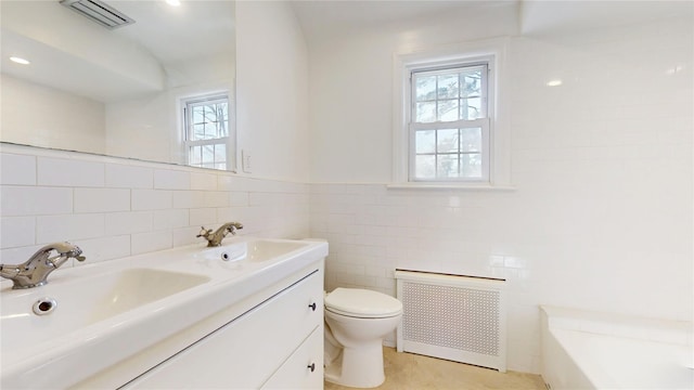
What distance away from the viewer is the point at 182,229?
3.88 ft

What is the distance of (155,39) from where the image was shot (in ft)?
3.73

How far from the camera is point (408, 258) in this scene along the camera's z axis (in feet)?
6.81

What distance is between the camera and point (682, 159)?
5.28ft

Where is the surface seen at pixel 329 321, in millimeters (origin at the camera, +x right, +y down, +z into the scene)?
(-106, 749, 1711)

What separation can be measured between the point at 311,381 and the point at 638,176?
6.87 ft

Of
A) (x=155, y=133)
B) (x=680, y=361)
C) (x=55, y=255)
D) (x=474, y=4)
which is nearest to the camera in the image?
(x=55, y=255)

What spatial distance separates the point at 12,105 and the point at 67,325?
570 mm

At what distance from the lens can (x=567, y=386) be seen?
1.42m

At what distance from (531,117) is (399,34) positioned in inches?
42.0

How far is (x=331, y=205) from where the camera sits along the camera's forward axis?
227 cm

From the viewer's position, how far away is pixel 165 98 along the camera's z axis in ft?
3.82

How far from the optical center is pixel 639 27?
1.67m

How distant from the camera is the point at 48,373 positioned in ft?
1.21

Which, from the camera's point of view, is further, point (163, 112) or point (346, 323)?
point (346, 323)

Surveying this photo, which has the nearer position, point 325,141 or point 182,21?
point 182,21

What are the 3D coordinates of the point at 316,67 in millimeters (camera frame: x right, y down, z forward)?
(-246, -1014, 2297)

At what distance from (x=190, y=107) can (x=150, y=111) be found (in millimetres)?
200

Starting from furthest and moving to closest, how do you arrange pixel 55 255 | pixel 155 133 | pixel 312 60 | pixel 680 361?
pixel 312 60 → pixel 680 361 → pixel 155 133 → pixel 55 255

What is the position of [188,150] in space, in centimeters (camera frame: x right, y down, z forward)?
(-68, -19, 124)

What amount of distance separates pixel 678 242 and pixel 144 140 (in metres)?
2.71

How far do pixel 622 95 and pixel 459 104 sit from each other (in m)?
0.90
